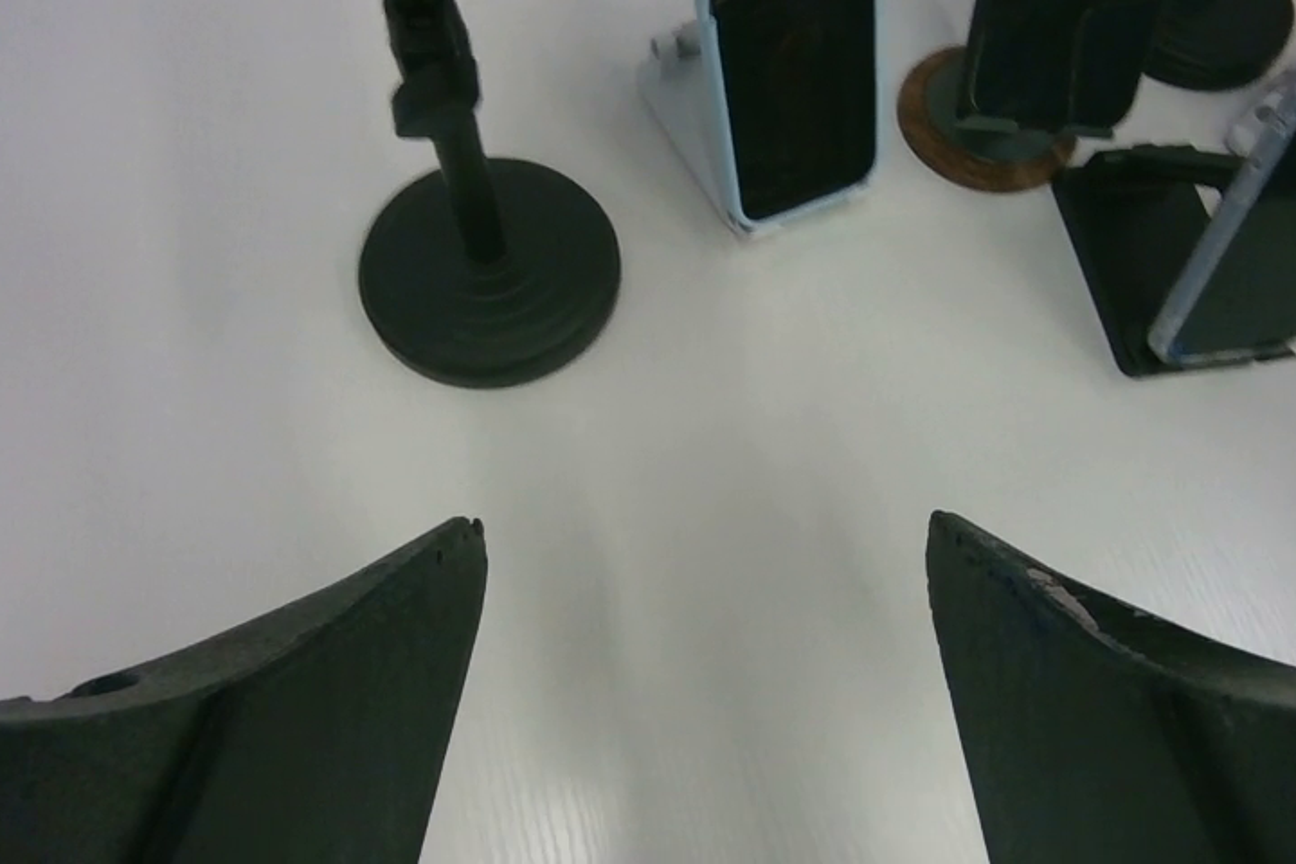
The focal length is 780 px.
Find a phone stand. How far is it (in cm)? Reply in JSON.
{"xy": [989, 161], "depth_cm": 37.8}
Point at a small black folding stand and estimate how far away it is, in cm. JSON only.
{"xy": [490, 256], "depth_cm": 32.4}
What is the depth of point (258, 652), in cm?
8.4
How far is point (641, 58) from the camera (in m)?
0.399
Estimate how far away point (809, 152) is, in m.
0.329
